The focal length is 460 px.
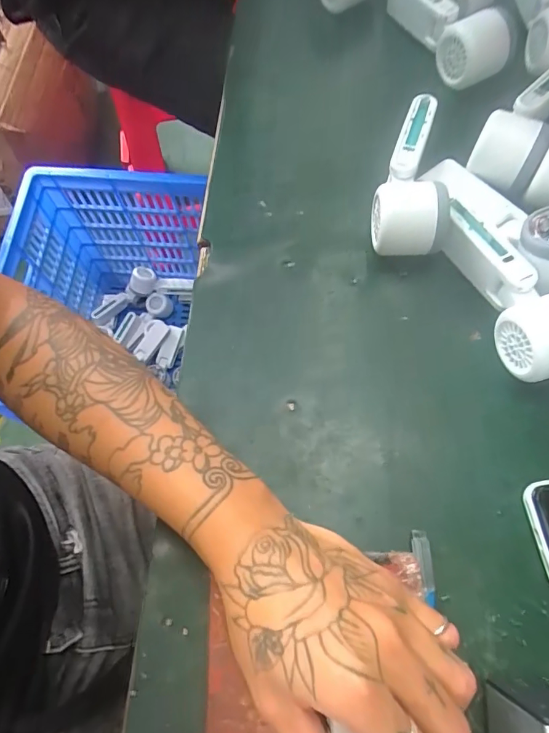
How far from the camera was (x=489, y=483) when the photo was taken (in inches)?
13.55

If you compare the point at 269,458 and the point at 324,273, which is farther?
the point at 324,273

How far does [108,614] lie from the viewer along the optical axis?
42.8 cm

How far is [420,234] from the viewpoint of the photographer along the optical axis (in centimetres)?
39.0

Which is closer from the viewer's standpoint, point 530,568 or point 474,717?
point 474,717

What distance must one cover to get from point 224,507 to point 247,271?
0.744 feet

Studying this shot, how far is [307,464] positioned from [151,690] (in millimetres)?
178

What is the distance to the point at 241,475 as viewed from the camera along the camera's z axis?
280 mm

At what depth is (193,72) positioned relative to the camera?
663 millimetres

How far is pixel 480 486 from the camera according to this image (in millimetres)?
343

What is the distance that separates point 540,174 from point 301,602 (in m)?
0.391

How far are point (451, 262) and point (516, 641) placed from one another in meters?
0.284

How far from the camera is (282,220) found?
1.398ft

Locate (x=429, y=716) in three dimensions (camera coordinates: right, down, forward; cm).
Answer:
(7.1, 16.0, 21.1)

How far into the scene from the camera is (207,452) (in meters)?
0.282

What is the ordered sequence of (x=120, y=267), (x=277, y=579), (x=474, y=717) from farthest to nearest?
(x=120, y=267), (x=474, y=717), (x=277, y=579)

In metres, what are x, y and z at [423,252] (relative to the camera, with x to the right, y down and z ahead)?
(0.129, -0.099, 0.397)

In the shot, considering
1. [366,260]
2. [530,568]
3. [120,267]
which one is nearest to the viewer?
[530,568]

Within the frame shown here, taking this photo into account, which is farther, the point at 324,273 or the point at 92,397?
the point at 324,273

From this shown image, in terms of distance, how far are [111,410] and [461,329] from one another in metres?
0.283

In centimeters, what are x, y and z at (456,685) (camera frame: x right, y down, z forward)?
(8.9, 15.5, 22.4)

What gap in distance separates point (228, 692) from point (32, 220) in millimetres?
961

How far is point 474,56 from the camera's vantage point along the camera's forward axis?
45.7cm
